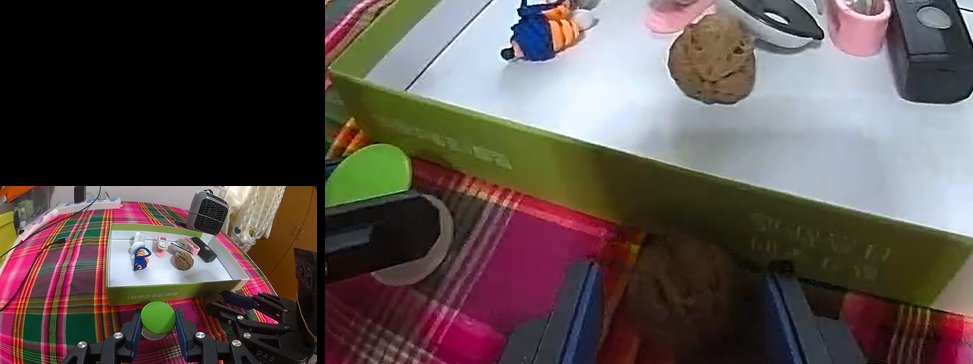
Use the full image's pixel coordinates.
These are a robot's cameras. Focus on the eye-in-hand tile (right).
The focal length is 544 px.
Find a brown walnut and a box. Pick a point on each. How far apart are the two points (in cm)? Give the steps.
Brown walnut: pixel (685, 284), depth ~ 12.0 cm
Box: pixel (680, 183), depth ~ 12.5 cm
Offset in the image plane ~ 2.3 cm
Depth offset = 12.5 - 12.0 = 0.5 cm
Straight-line distance = sqrt(offset in the image plane**2 + depth offset**2) = sqrt(2.3**2 + 0.5**2) = 2.4 cm
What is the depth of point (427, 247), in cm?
13.5
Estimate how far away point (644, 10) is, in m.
0.223
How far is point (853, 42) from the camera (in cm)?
19.0
